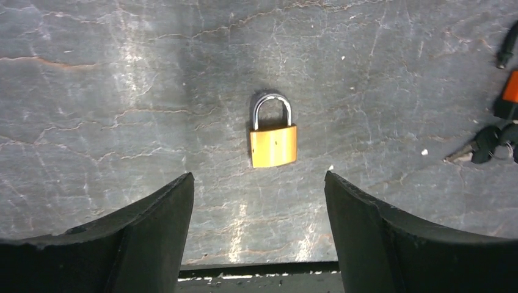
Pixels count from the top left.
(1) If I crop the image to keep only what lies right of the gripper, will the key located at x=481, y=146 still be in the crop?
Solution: yes
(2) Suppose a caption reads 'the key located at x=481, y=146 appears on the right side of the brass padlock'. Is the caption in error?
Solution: no
